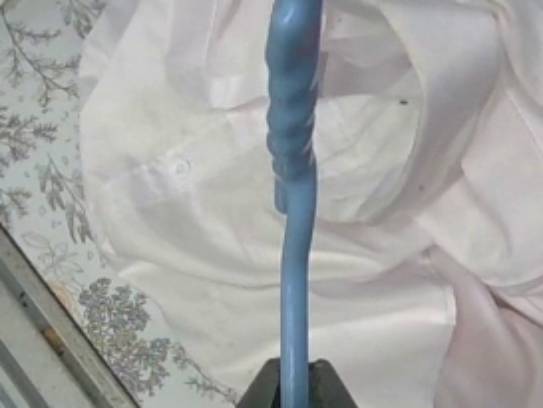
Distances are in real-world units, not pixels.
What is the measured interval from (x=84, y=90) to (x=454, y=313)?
0.288 m

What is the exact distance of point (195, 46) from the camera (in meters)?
0.434

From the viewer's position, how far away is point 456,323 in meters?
0.391

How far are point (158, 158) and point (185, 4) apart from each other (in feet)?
0.289

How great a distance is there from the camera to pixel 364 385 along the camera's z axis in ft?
1.217

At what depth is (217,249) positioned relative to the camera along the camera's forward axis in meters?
0.414

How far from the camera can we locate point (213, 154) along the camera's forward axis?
0.449 m

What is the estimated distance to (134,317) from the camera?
478mm

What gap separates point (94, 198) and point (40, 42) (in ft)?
0.524

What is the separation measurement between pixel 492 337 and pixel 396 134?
0.120 metres

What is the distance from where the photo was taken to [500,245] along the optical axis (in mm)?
367

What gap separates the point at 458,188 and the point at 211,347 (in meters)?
0.160

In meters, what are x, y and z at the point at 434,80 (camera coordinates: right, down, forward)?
(0.062, -0.046, 0.296)

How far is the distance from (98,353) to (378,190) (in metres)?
0.220

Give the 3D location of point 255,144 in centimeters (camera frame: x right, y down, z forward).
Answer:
(-0.9, -3.3, 43.9)

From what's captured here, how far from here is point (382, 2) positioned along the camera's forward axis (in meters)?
0.299

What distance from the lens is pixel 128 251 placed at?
1.457 ft

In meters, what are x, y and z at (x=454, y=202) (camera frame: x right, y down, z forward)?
(0.089, -0.001, 0.378)
